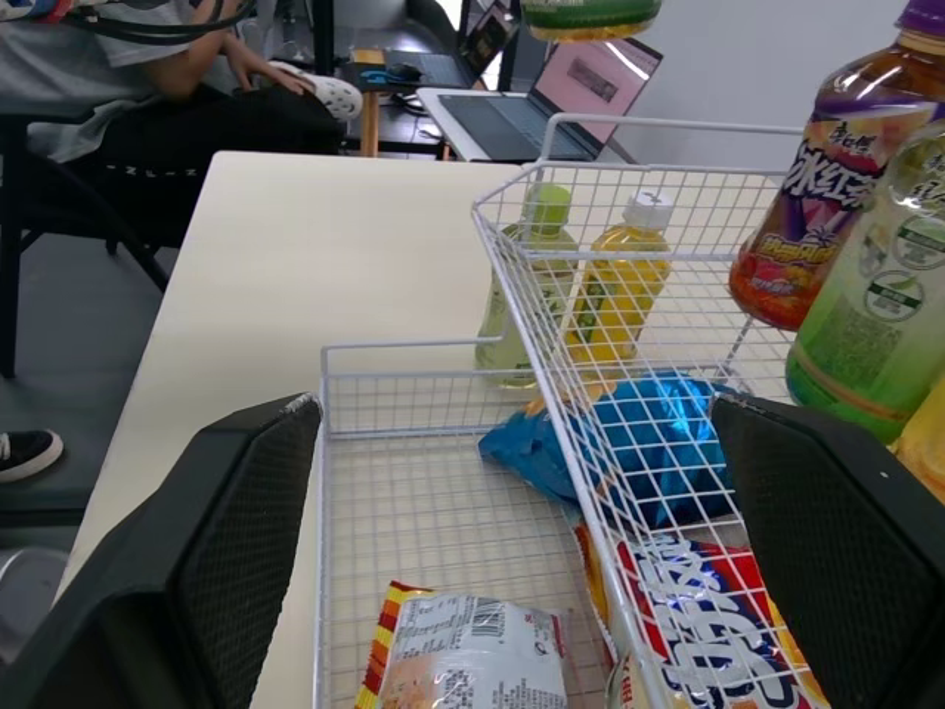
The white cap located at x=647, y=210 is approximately 2.9 centimetres in width.
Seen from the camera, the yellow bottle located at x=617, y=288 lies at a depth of 38.9 centimetres.
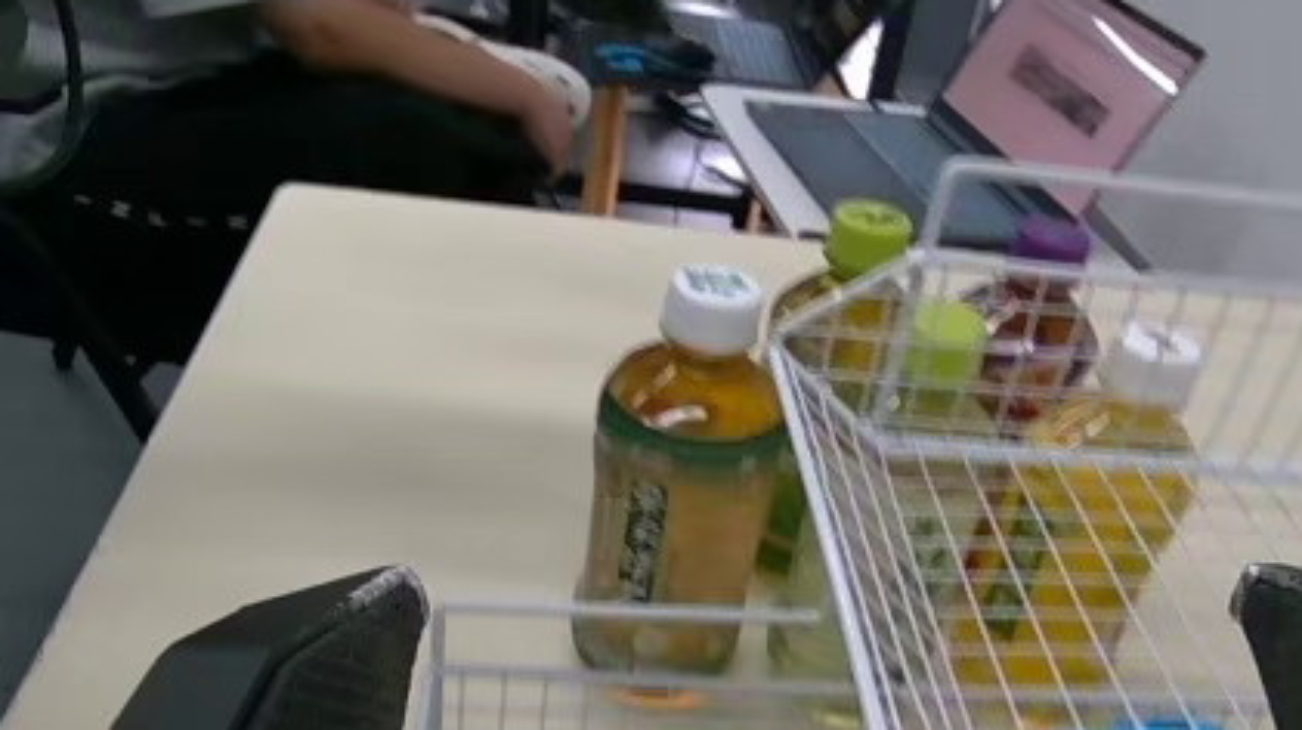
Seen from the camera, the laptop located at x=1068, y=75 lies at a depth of 113.9 centimetres.
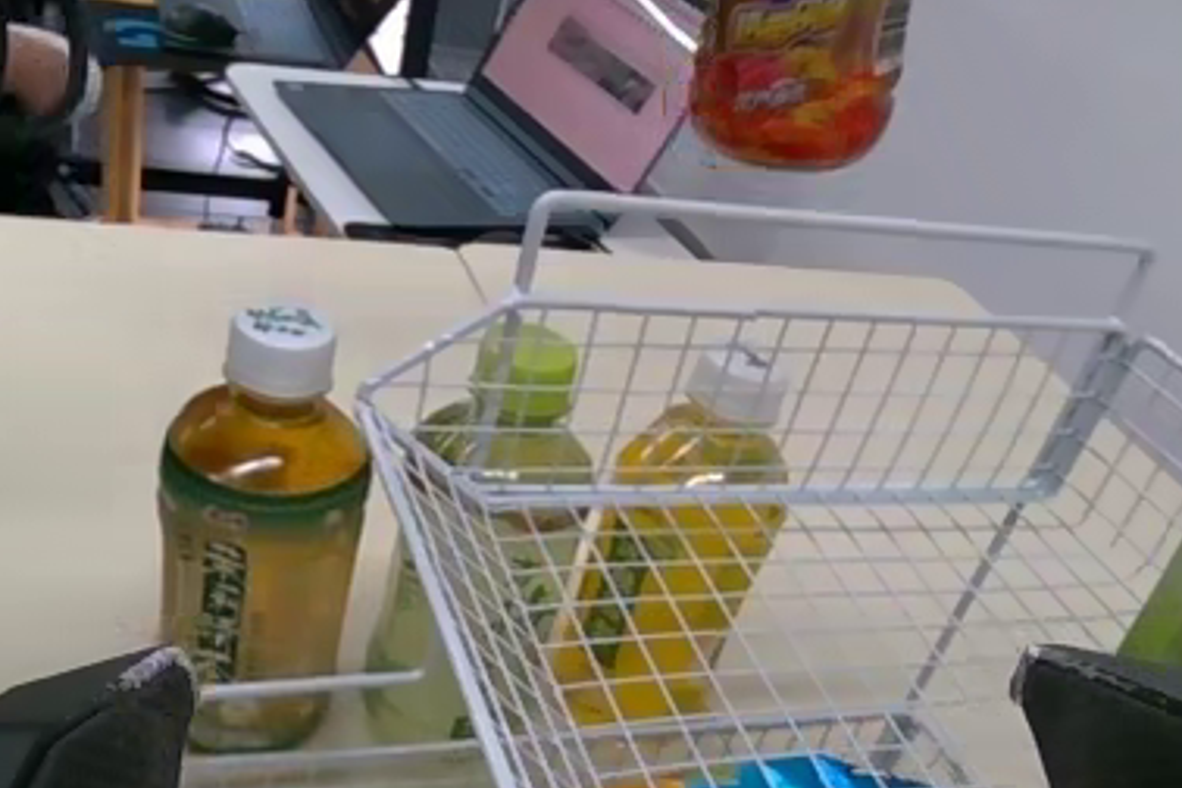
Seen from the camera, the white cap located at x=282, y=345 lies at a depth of 32.3 centimetres.
